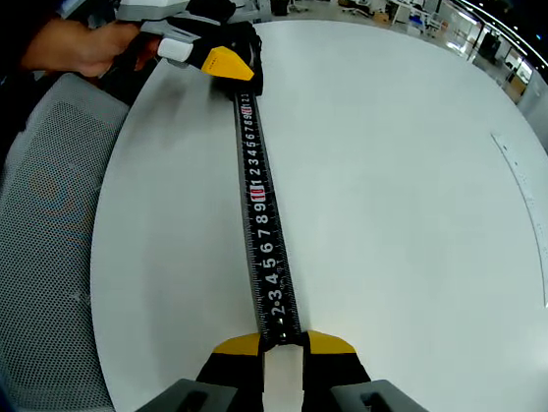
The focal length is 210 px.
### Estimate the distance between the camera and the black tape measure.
4.5 in.

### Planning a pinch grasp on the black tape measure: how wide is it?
Probably around 0.9 in.

